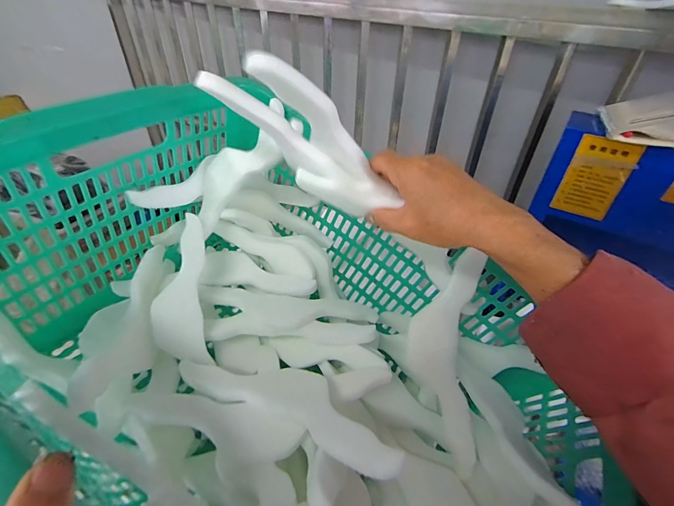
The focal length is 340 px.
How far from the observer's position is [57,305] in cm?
39.5

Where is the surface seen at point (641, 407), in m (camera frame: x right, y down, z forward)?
(0.213, 0.108, 0.234)

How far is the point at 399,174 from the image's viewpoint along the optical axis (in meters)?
0.300

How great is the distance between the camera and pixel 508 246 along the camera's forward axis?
10.12 inches

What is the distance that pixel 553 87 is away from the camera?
2.009 feet

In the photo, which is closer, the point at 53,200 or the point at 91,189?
the point at 53,200

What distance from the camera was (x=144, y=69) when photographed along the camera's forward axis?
1.264 meters

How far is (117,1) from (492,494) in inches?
63.43

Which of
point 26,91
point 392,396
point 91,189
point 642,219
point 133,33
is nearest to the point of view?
point 91,189

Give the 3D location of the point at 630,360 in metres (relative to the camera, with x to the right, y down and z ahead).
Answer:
(0.206, 0.075, 0.236)

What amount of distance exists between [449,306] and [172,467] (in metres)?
0.317

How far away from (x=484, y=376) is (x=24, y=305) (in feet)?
1.762

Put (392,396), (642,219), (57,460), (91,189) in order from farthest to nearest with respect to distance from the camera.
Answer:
(642,219) → (392,396) → (91,189) → (57,460)

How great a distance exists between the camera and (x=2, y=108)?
181.4 cm

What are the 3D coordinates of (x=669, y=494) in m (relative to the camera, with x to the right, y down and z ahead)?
(0.216, 0.157, 0.218)

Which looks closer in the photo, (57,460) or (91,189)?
(57,460)

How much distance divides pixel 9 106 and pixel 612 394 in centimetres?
271.9

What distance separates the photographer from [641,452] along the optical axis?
0.761ft

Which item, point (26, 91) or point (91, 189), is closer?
point (91, 189)

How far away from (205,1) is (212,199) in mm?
783

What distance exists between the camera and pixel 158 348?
0.384m

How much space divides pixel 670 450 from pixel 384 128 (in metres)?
0.837

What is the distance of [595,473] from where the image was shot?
292 millimetres
